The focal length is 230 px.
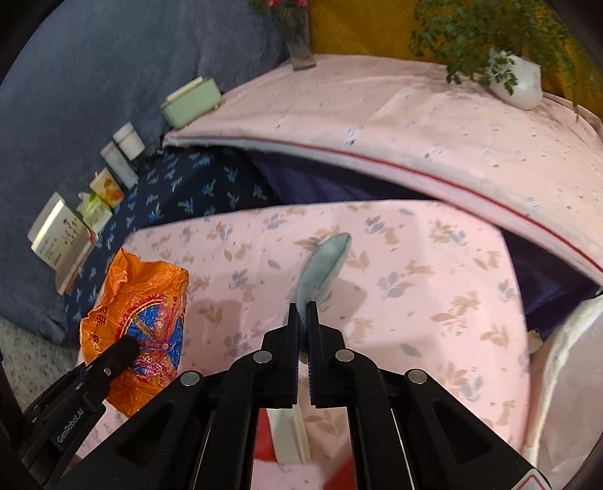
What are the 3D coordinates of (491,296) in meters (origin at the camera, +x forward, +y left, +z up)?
(0.166, -0.179, -0.041)

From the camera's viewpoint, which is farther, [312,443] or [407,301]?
[407,301]

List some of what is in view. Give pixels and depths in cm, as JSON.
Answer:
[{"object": "grey pouch", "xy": [324, 264], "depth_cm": 13.8}]

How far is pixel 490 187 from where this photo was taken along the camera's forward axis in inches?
7.43

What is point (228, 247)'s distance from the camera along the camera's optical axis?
11.29 inches

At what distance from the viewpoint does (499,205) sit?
18.6 cm

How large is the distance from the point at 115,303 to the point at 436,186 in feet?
1.091

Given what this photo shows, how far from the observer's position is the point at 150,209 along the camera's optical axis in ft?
1.611

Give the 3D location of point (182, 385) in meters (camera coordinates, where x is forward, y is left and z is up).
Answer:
(0.061, 0.040, -0.043)

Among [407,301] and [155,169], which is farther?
[155,169]

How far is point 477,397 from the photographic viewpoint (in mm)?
122

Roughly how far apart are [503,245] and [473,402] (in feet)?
0.563

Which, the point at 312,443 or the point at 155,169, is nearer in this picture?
the point at 312,443

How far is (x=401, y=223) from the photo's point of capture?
0.242 metres

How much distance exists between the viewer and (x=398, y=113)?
1.037ft

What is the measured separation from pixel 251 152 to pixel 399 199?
1.634 feet

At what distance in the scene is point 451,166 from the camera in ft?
0.702

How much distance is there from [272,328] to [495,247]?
253 mm
